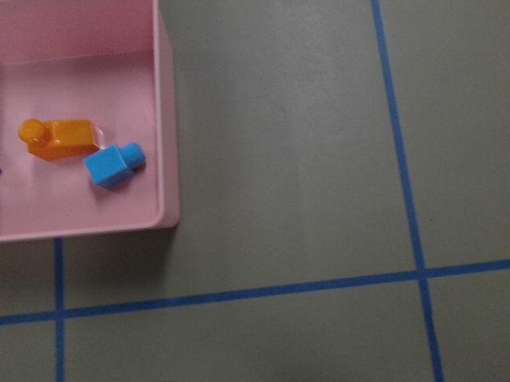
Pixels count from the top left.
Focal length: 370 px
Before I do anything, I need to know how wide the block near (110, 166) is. 1.6 inches
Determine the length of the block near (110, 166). 2.4 inches
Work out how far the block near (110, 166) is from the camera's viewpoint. 15.5 inches
